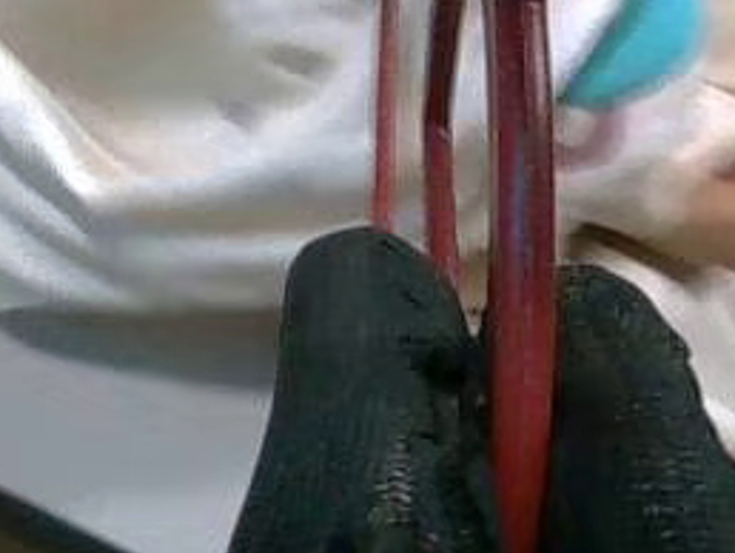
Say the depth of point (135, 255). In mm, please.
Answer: I'd say 273 mm.
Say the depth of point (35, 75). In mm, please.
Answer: I'd say 294 mm.
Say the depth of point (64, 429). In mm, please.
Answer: I'd say 287 mm.
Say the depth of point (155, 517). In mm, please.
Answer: I'd say 274 mm.
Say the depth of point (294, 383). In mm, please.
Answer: I'd say 73 mm.
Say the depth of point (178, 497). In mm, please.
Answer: I'd say 279 mm.
